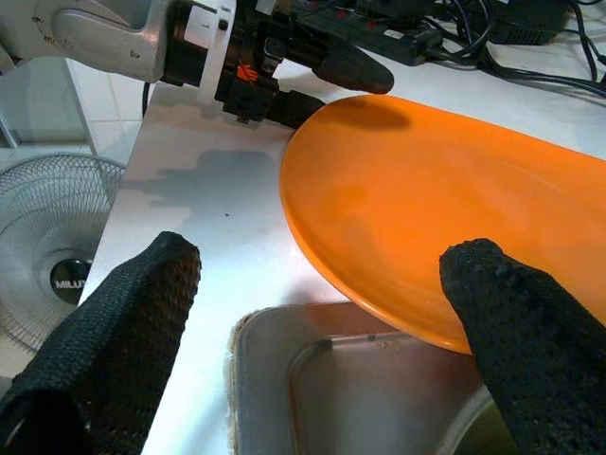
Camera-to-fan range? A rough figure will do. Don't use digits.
Sixty-seven centimetres
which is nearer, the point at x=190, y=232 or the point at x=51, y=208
The point at x=190, y=232
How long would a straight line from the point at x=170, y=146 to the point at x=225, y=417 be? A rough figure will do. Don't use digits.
Nineteen centimetres
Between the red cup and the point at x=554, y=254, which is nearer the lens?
Not in view
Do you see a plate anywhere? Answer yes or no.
Yes
